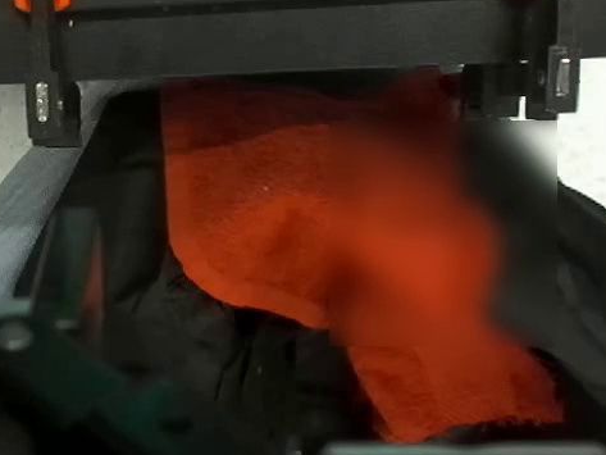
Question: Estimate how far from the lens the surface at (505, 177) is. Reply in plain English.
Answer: The range from the camera to the surface at (505, 177) is 65.0 centimetres.

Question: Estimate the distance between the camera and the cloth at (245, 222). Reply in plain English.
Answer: The distance between the lens and the cloth at (245, 222) is 55.9 centimetres.

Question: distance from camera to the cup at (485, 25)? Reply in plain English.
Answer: The camera can't see the cup from here.

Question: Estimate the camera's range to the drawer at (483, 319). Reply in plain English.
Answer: I don't see any drawer in this image.

